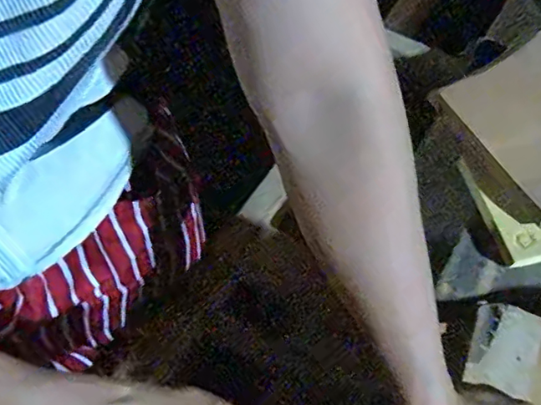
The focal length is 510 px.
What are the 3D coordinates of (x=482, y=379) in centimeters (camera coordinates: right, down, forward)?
(15.6, 13.0, 35.4)

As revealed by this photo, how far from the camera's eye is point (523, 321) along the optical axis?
14.55 inches

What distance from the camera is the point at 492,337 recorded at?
369mm

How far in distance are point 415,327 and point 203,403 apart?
14.2 cm

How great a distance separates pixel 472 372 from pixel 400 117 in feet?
0.72

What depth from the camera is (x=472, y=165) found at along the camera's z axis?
48.7 centimetres

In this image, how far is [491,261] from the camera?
0.47 meters

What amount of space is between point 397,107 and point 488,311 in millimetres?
228

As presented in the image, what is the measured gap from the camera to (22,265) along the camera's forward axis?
362 mm

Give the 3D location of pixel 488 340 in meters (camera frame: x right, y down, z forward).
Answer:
(0.168, 0.106, 0.369)

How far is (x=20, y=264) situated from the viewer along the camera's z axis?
360mm

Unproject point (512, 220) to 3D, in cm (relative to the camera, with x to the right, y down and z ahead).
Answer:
(23.4, 1.7, 45.8)

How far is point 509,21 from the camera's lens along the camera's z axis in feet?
1.96

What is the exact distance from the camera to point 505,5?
61.6 cm

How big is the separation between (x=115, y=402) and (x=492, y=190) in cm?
36.7

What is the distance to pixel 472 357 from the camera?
0.36 metres
